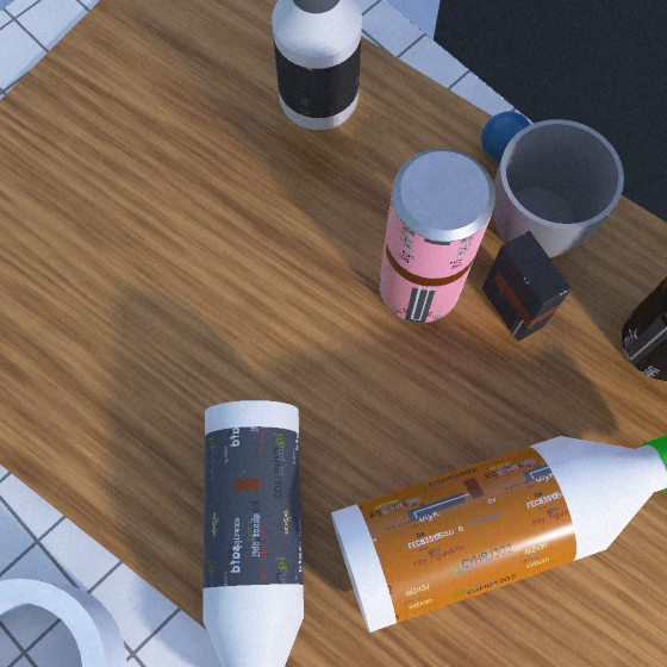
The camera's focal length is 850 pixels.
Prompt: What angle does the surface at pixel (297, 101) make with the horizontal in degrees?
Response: Roughly 90 degrees

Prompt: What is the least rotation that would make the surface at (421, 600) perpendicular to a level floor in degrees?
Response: Roughly 36 degrees

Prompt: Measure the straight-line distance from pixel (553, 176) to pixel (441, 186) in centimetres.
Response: Roughly 16.3 cm

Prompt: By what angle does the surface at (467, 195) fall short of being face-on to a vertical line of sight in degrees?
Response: Roughly 0 degrees

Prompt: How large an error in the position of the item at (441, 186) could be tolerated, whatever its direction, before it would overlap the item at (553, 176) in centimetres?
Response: Roughly 2.9 cm

